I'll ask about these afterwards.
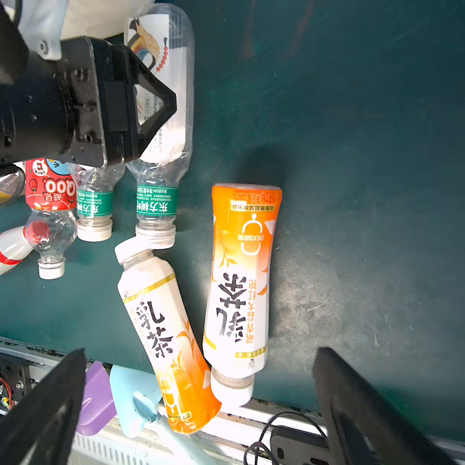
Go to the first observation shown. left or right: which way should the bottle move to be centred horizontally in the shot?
right
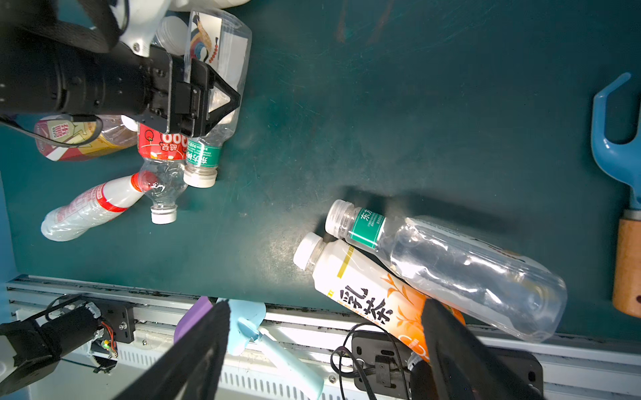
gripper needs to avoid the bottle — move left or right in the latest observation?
left
